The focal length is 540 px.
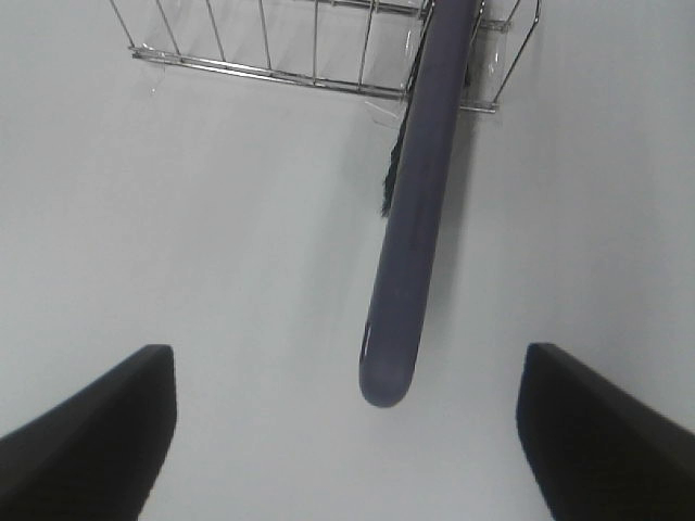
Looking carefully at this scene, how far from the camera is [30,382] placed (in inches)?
14.57

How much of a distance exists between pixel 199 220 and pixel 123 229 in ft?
0.179

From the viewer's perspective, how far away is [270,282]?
1.293 ft

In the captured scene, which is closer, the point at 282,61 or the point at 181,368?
the point at 181,368

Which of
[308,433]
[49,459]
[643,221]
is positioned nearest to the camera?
[49,459]

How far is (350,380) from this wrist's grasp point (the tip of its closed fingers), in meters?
0.267

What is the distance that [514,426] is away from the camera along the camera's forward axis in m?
0.376

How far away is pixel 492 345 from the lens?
0.389m

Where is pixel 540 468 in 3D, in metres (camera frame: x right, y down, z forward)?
(0.039, 0.046, 0.111)

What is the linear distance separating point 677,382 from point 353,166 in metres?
0.280

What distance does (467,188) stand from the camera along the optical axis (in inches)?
16.52

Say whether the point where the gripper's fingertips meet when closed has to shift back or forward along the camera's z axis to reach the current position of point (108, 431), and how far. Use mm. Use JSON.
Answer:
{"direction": "back", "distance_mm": 32}

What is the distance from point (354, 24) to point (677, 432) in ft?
1.408

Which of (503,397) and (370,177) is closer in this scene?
(503,397)

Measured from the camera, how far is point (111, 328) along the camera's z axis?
38.1 cm

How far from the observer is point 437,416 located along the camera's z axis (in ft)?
1.232

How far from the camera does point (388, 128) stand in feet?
1.416

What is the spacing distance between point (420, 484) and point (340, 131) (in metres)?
0.262

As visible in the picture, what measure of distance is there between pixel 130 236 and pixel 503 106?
30.5 cm

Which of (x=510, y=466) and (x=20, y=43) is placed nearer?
(x=510, y=466)

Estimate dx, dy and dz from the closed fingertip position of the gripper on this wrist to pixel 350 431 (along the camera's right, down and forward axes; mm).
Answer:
(1, 98, 250)

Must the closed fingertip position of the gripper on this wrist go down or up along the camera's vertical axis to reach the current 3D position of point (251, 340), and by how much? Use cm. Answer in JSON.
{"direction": "down", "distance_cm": 3.8}

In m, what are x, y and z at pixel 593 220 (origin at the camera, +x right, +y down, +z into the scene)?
(0.187, -0.016, 0.417)

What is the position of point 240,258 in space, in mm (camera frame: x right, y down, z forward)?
(-79, 13, 398)

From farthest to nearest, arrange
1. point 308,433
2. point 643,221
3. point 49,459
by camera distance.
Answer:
point 643,221, point 308,433, point 49,459

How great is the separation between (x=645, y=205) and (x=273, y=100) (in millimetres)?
301

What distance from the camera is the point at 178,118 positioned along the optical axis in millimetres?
424
